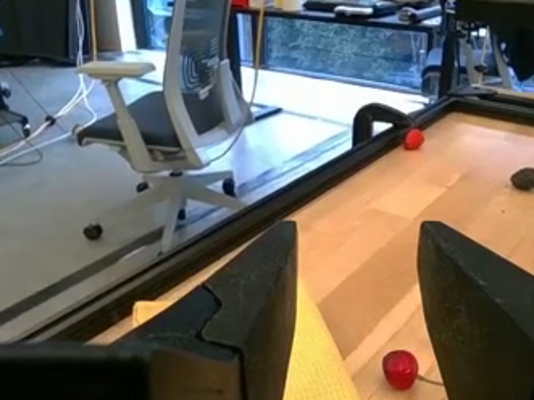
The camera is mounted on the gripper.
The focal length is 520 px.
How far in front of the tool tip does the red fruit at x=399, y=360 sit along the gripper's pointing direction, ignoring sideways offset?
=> 0.159 m
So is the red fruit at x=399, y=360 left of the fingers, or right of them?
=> right
